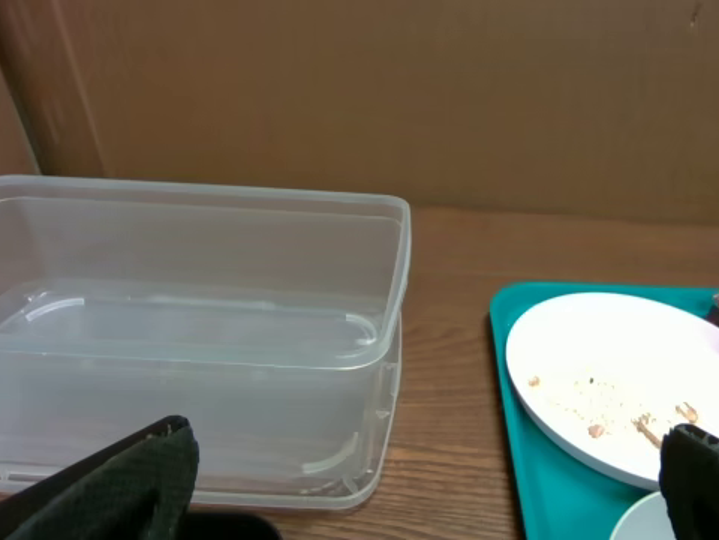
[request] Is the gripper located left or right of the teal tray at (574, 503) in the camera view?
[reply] Left
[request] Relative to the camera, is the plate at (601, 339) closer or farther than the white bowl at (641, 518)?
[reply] Farther
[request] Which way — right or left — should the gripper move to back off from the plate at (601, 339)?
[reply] Left
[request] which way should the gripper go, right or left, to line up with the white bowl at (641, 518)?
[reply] Right
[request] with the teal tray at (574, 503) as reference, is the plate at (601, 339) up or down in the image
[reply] Up
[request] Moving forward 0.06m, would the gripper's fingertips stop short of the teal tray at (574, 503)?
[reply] Yes
